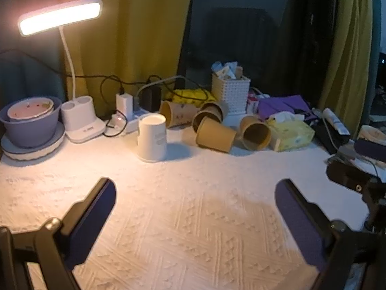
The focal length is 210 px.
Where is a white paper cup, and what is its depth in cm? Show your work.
Location: (152, 137)
Edges: (151, 113), (151, 162)
Size in pixels = 162 - 113 = 49 px
True size ~ 10.0 cm
Distance from the camera = focal length * true size / size in pixels = 210 * 10.0 / 49 = 42.9 cm
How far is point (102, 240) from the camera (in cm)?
23.7
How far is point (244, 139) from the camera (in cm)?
50.2
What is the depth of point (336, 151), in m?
0.48
